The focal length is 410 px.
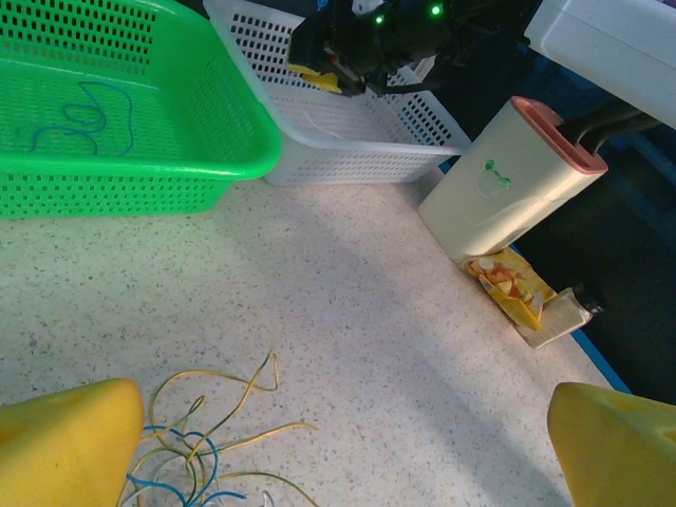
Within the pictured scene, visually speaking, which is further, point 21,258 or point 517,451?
point 517,451

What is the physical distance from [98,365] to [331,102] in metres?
0.54

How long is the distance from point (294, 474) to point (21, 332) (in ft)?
0.71

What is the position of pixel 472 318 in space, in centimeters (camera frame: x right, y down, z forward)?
(17.4, 8.5, 53.1)

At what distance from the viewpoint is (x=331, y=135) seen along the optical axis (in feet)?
2.04

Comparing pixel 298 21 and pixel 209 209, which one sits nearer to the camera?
pixel 209 209

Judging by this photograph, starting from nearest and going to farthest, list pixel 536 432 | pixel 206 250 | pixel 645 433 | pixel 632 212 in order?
pixel 645 433 → pixel 206 250 → pixel 536 432 → pixel 632 212

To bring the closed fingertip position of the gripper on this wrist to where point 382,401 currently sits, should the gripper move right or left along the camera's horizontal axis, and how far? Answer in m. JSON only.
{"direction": "right", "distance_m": 0.041}

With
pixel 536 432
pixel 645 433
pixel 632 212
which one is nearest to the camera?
pixel 645 433

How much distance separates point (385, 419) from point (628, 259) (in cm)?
48.2

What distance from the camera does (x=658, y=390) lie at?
60.8cm

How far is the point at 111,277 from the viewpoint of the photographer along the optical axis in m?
0.33

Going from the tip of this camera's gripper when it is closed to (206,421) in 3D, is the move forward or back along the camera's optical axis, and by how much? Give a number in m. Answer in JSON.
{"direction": "forward", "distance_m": 0.206}

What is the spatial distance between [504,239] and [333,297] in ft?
0.89

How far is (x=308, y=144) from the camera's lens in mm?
395

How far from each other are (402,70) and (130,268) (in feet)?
1.77

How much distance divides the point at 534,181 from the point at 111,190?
1.453ft

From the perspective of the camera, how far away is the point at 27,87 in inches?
15.56

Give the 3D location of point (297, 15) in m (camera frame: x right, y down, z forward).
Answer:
(-0.061, -0.355, 0.611)

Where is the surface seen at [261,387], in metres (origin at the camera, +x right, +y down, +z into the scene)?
(-0.063, 0.110, 0.335)

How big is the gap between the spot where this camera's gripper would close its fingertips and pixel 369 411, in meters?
0.30

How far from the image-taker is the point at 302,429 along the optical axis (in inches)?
13.01

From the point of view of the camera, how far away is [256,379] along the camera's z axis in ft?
1.10

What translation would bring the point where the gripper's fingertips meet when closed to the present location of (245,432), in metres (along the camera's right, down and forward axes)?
(-0.071, 0.101, 0.214)

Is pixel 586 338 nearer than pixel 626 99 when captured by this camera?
No

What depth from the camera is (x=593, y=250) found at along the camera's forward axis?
64.5 cm

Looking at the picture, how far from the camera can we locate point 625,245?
0.61 meters
